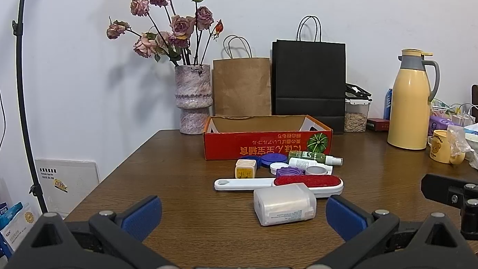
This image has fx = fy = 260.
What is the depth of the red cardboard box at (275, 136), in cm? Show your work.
Physical span ~ 32.8 cm
Edge pixels: (204, 138), (331, 135)
Apparent span = sqrt((331 - 204)**2 + (138 - 135)**2) = 127 px
Distance = focal length * physical span / apparent span = 260 * 32.8 / 127 = 67.1 cm
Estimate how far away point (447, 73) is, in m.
0.97
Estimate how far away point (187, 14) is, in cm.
90.1
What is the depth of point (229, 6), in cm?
89.8
